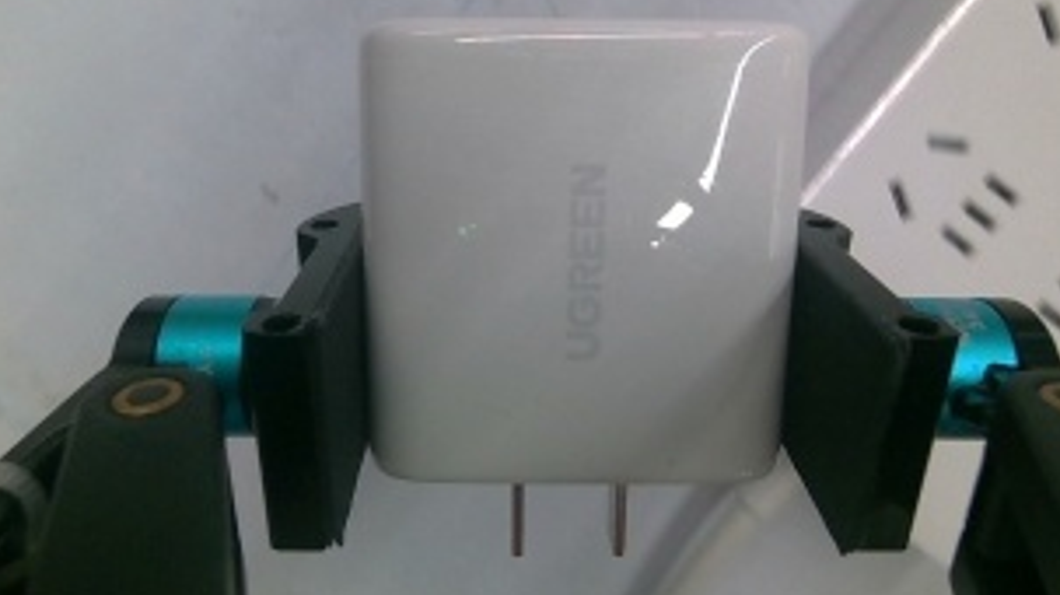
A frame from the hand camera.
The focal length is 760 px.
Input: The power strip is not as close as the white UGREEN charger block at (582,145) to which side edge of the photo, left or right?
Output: left
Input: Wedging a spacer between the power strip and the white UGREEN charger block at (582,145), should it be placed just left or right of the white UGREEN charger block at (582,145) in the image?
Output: right
